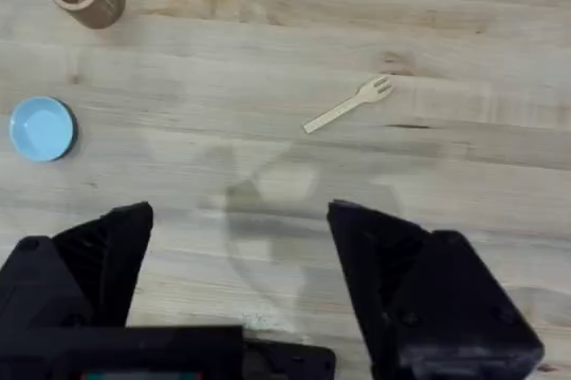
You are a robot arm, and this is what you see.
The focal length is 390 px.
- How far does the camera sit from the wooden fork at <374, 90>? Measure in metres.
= 0.453
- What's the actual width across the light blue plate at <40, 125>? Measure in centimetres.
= 7.7
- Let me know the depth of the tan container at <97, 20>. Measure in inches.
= 17.7
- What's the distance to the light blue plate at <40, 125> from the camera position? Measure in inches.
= 18.7
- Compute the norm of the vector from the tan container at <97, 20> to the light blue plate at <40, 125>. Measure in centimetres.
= 14.5
